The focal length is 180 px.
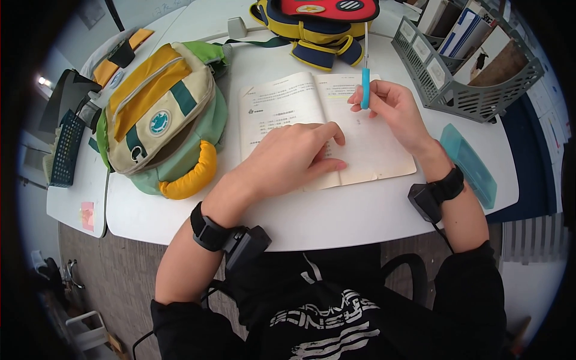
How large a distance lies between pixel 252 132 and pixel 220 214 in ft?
0.48

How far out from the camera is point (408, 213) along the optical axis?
0.24 meters

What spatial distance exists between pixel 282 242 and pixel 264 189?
0.09 m

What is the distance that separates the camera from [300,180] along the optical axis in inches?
8.27

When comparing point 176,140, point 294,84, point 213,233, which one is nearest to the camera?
point 213,233

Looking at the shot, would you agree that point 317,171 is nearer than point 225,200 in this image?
No

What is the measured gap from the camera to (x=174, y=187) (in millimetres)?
217

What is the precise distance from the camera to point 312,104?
273 millimetres

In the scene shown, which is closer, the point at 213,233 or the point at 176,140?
the point at 213,233

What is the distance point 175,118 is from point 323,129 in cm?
21.3

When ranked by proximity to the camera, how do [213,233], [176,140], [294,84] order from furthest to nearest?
[294,84] > [176,140] > [213,233]

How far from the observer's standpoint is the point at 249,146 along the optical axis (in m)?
0.27

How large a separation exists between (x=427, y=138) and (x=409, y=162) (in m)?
0.07

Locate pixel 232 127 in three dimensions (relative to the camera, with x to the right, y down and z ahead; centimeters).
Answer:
(-10.5, -9.7, 28.2)

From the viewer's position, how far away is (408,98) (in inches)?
7.30

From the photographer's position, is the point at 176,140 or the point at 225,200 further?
the point at 176,140

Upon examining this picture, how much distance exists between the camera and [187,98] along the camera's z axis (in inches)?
8.48

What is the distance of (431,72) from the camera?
0.784ft

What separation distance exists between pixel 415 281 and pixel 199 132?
54.4 centimetres

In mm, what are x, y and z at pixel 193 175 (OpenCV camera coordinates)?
(-140, -14, 223)

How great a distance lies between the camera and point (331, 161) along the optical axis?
23.9 centimetres

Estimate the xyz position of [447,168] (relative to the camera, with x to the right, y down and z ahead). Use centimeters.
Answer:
(21.1, -2.4, 19.3)

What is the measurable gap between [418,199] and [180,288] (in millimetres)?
353
